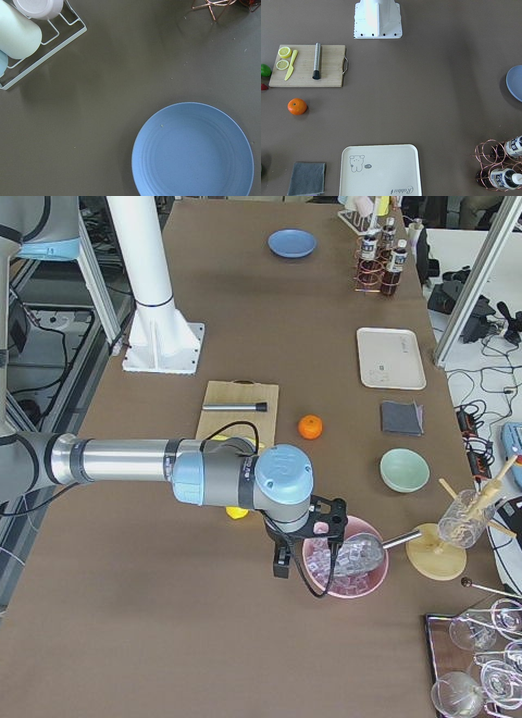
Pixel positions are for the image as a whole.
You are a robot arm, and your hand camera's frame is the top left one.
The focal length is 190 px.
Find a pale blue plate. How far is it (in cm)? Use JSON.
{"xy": [191, 151], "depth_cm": 37.9}
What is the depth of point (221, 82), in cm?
40.3
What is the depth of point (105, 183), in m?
0.375
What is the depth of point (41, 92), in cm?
41.1
